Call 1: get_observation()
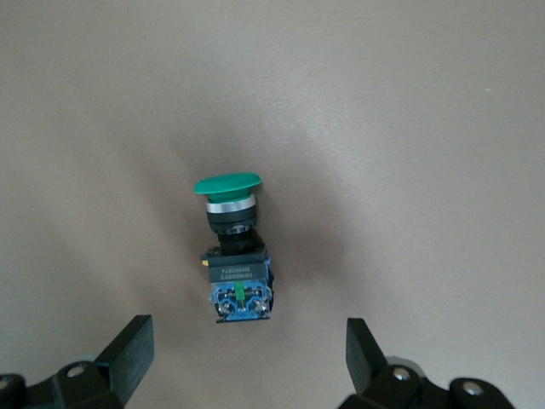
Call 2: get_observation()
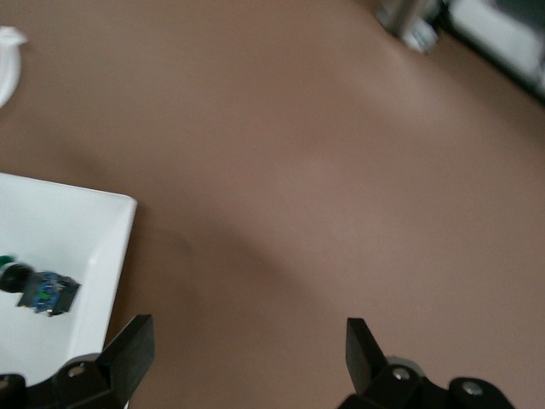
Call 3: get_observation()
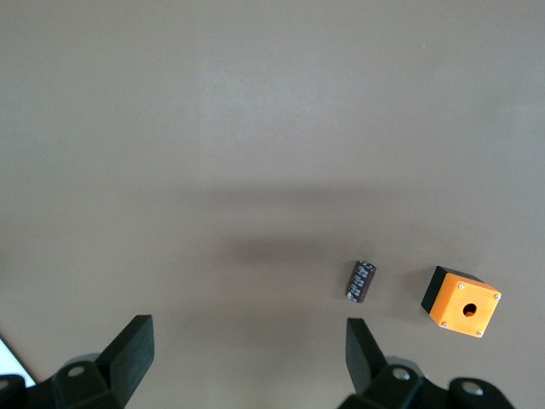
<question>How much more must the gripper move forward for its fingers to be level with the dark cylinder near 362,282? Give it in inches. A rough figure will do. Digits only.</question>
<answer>13</answer>
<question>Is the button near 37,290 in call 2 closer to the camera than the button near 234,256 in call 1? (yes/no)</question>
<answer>no</answer>
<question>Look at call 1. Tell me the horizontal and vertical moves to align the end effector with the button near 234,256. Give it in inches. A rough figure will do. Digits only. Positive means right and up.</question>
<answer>(+0, +1)</answer>
